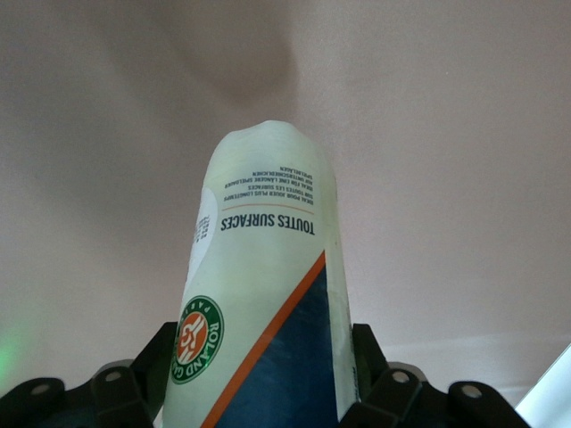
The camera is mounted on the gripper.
(1) Taking depth into account, what's the distance between pixel column 279, row 284 and pixel column 51, row 148?
Solution: 25.1 cm
(2) Is pixel column 279, row 284 farther from the camera than pixel column 51, row 148? True or false?
Solution: false
(3) I need to know: is pixel column 140, row 318 over 20 cm from the camera? True or false?
Solution: true
(4) Of pixel column 86, row 69 and pixel column 303, row 390, is the latter farther from the camera? True or false?
Solution: false
(5) How far back from the lens is pixel column 91, row 69?
Solution: 23.3 cm
(6) What depth does the camera see pixel column 99, row 24 at?
Solution: 21.5 cm
(7) How far is pixel column 99, row 24 located from pixel column 303, row 390?
Solution: 24.0 cm
(8) How much distance lies between pixel column 140, row 318 and pixel column 91, row 69, point to point?
Solution: 31.5 cm
